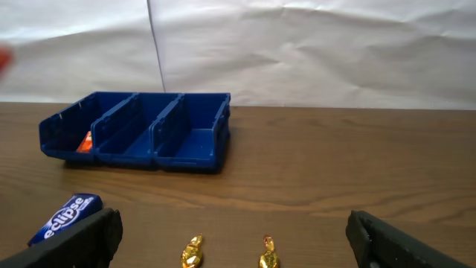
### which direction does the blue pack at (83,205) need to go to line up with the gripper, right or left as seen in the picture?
Right.

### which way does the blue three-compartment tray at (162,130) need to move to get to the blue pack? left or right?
Left.

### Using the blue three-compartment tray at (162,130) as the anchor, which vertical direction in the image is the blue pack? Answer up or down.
Down.

